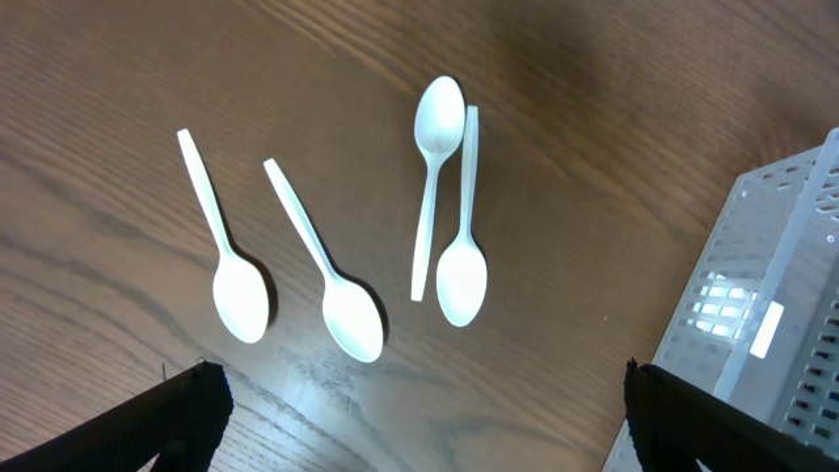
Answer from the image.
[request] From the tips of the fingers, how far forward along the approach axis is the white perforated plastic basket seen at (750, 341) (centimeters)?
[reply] 12.1
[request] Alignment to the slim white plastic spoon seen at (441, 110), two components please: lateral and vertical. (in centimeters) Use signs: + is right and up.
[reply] +1.4, +1.6
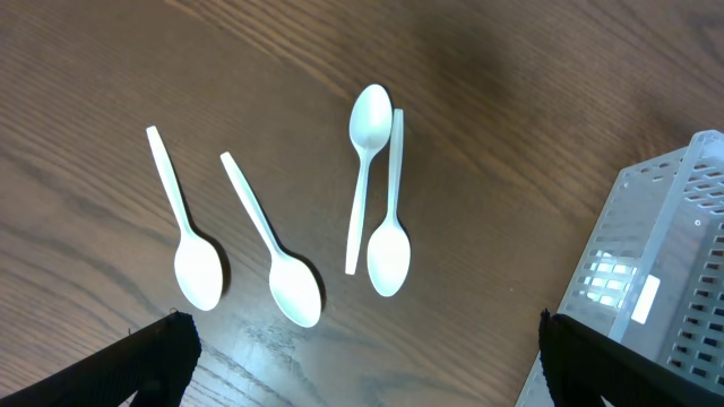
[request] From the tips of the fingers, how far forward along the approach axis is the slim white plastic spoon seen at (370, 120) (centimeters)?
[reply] 25.5
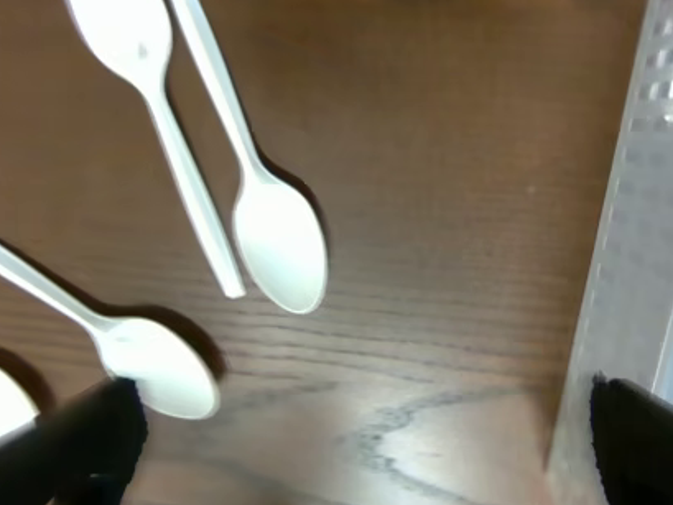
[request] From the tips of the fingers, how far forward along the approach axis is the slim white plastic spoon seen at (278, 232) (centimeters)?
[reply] 14.3
